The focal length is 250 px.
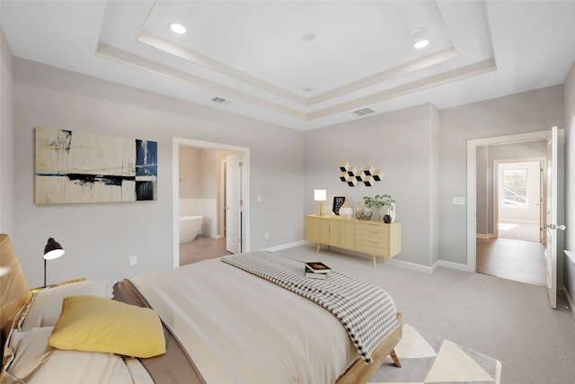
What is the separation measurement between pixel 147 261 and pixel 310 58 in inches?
132

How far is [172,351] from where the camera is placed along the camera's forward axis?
1.11 m

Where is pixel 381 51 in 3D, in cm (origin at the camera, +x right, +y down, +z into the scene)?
(105, -157, 284)

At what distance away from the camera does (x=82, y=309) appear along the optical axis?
1.07 meters

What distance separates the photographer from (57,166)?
278cm

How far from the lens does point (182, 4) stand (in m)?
2.14

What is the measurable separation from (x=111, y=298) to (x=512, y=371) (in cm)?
278

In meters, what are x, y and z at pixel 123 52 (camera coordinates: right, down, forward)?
(-1.76, -1.50, 2.73)

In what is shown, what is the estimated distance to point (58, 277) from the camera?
2826 mm

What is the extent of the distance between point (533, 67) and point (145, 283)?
172 inches

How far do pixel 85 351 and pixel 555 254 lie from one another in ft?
13.2

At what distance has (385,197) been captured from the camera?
4.41 m

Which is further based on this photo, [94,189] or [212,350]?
[94,189]

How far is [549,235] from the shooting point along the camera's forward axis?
2898 millimetres

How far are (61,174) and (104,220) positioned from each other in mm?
671

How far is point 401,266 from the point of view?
13.8 ft

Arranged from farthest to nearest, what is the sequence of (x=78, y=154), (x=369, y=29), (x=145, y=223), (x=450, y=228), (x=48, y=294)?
1. (x=450, y=228)
2. (x=145, y=223)
3. (x=78, y=154)
4. (x=369, y=29)
5. (x=48, y=294)

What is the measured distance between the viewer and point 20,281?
1.49 metres

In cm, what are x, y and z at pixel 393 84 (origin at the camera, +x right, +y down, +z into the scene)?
(145, -147, 346)

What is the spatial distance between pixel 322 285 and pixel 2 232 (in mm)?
2654

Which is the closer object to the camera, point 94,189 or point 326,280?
point 326,280

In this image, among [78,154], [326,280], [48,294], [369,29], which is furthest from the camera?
[78,154]
